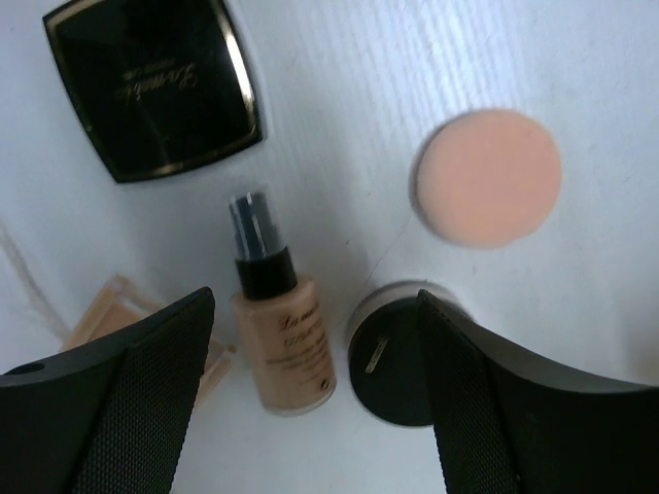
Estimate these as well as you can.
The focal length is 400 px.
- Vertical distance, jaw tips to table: 4 centimeters
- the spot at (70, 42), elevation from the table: 2 centimeters
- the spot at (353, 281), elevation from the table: 0 centimeters
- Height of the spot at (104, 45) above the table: 2 centimeters
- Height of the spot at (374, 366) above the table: 3 centimeters
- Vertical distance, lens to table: 17 centimeters
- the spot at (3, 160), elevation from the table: 0 centimeters
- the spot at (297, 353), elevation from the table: 3 centimeters
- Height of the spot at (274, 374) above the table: 3 centimeters
